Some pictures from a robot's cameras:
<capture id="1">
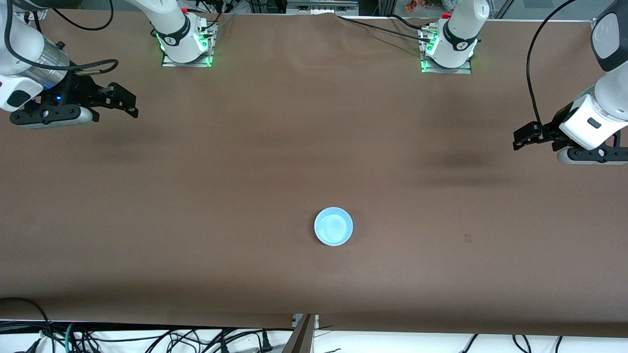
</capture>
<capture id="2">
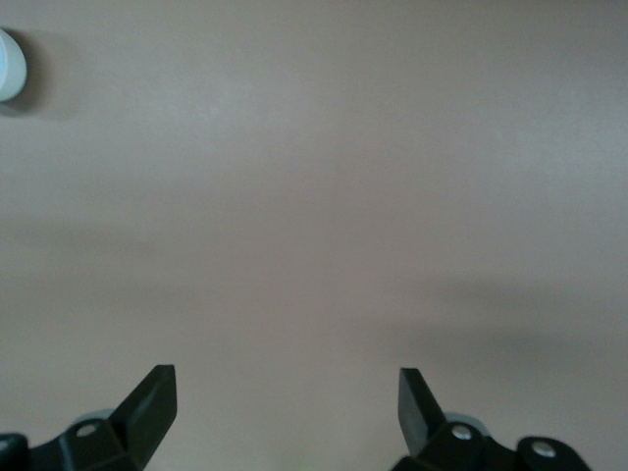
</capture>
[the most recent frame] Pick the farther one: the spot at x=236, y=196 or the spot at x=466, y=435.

the spot at x=236, y=196

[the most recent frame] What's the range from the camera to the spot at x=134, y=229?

568 millimetres

